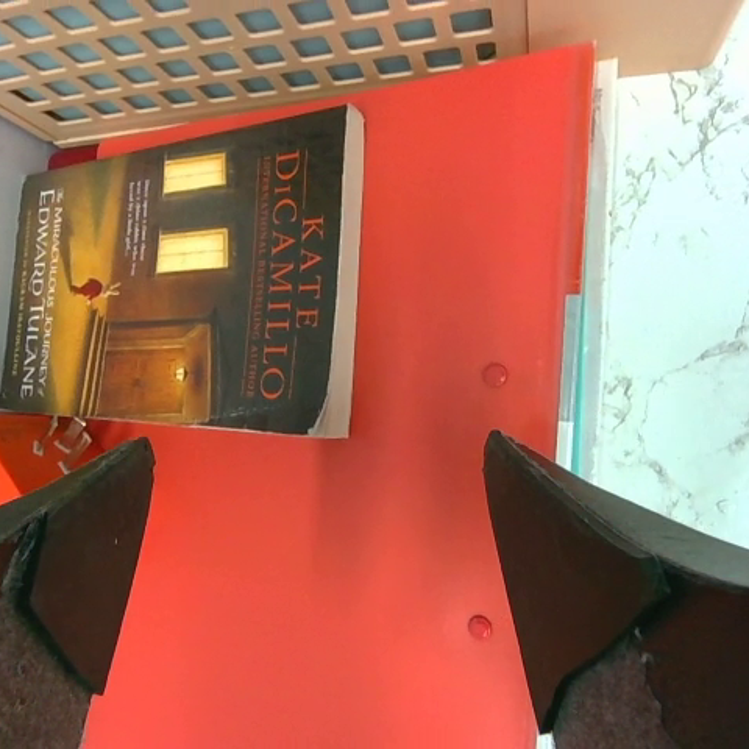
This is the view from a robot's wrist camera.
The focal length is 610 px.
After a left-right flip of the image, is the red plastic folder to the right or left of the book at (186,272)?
Left.

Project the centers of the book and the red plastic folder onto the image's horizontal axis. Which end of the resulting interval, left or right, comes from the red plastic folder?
Right.

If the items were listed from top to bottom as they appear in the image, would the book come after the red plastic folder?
No.

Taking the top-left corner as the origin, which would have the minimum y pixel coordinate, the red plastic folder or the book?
The book.

